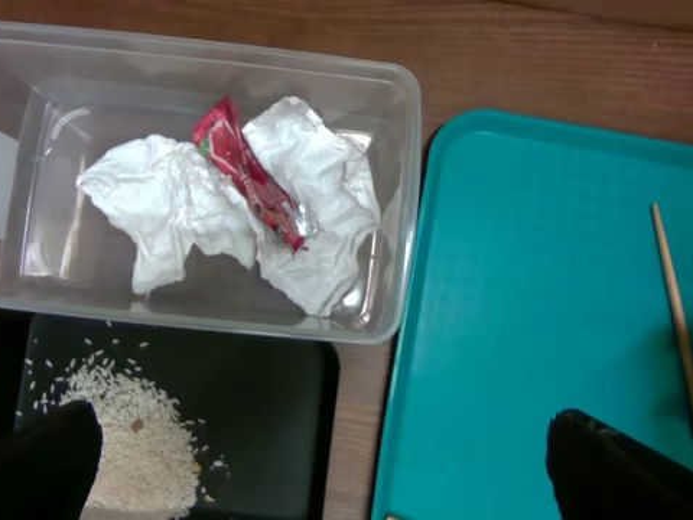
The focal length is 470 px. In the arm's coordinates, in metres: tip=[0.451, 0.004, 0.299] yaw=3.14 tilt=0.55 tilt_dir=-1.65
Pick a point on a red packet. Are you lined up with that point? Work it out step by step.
Red packet: pixel (220, 142)
Where the gripper would land: (309, 343)
Gap right in the picture ≈ -0.070 m
Gap up in the picture ≈ 0.151 m
Picture right, in the arm's axes = (cos(yaw), sin(yaw)) = (cos(3.14), sin(3.14)) = (-1.000, 0.002)
Picture up, in the arm's axes = (-sin(yaw), cos(yaw)) = (-0.002, -1.000)
Move = gap right * picture right + gap up * picture up = -0.070 * (-1.000, 0.002) + 0.151 * (-0.002, -1.000) = (0.070, -0.151) m
Target = tip + move = (0.451, 0.004) + (0.070, -0.151) = (0.521, -0.147) m
Length of the move = sqrt(0.070^2 + (-0.151)^2) = 0.166 m
Lined up (within 0.02 m)? 0.166 >= 0.02, so no
